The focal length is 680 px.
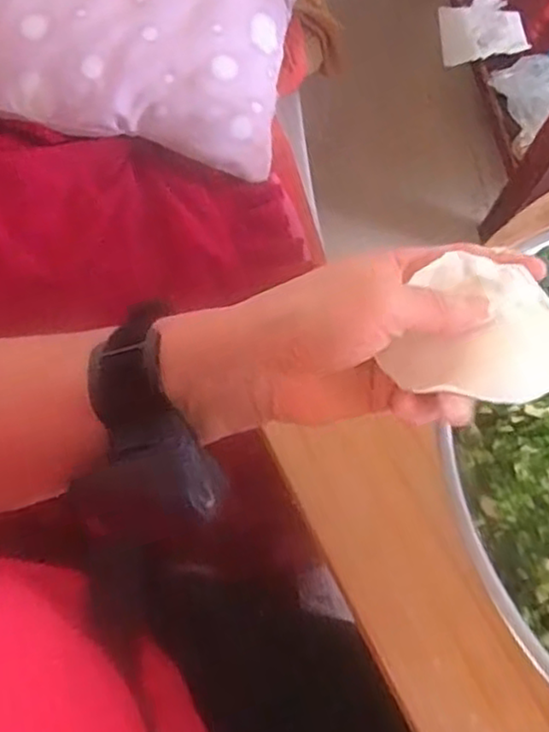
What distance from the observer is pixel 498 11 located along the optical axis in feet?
3.60

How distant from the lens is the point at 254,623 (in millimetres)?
520

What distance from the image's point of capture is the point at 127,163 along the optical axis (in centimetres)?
59.7

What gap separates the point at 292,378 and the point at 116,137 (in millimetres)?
391

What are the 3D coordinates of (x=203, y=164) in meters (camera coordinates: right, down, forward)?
(-0.066, -0.188, 0.598)

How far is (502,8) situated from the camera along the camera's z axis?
1112 millimetres

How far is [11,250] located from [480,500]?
428 mm

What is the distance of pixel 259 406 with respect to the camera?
326 mm

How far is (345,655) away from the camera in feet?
1.68

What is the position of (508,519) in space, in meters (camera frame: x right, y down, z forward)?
(0.114, 0.069, 0.371)

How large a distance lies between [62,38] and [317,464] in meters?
0.43

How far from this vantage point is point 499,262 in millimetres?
336

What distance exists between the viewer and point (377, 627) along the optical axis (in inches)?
17.13

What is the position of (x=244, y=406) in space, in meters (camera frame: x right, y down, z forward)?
(-0.015, 0.014, 0.325)

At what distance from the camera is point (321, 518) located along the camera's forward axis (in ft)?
1.44
